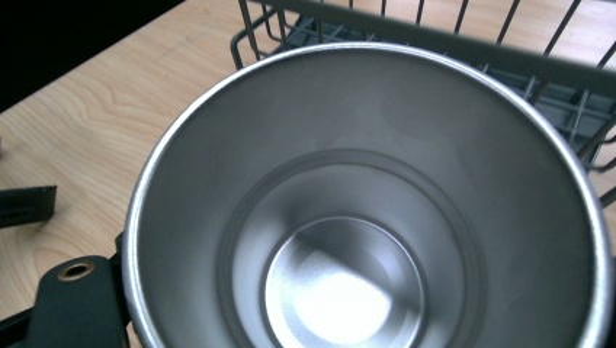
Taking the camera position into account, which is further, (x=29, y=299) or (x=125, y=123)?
(x=125, y=123)

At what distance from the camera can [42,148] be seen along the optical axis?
267mm

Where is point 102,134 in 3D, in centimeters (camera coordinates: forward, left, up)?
(26.9, 17.6, 3.4)

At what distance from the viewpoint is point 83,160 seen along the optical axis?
25.4 centimetres

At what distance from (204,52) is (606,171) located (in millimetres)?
344

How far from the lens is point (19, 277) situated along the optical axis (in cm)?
19.9

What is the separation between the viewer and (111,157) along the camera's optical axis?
252 mm

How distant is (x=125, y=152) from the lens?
0.829ft

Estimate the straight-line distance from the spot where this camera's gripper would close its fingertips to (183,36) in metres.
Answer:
0.320

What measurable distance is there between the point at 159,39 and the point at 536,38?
0.382m

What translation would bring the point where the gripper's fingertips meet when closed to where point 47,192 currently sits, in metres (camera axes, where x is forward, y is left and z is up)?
(0.097, 0.183, -0.006)

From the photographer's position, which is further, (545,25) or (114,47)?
(114,47)

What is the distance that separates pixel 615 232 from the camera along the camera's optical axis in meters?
0.176

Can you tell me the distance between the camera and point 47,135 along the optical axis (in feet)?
0.905

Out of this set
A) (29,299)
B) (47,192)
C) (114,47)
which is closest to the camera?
(29,299)

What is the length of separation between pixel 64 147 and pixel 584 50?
17.76 inches

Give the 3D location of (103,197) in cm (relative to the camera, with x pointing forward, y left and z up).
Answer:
(22.9, 14.8, -1.8)

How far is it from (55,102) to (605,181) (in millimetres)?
448

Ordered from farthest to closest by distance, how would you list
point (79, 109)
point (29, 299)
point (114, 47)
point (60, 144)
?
point (114, 47) > point (79, 109) > point (60, 144) > point (29, 299)

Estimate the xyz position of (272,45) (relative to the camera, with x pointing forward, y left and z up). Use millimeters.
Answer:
(326, 36, 132)

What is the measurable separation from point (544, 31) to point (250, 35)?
0.272 metres

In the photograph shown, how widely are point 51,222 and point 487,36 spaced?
39.2 cm

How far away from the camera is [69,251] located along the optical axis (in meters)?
0.206

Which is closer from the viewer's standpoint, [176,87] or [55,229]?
[55,229]

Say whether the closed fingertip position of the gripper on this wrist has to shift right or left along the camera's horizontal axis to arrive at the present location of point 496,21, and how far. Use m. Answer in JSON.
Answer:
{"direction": "right", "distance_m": 0.177}

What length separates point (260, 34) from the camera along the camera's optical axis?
1.116ft

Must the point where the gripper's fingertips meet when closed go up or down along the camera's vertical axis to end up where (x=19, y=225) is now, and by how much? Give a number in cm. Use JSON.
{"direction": "down", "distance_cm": 2.7}
